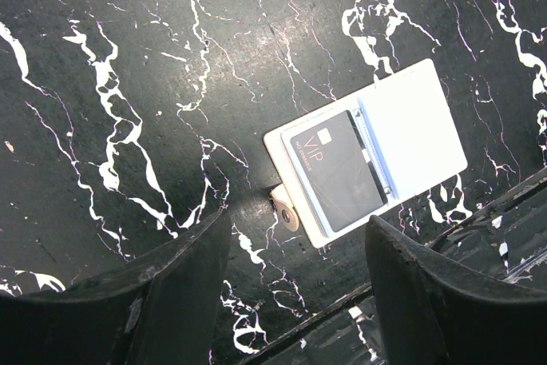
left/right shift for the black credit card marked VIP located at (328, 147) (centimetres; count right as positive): 2.4
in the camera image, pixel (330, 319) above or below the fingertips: below
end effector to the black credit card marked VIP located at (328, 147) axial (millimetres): 110
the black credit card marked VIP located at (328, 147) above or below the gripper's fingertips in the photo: above
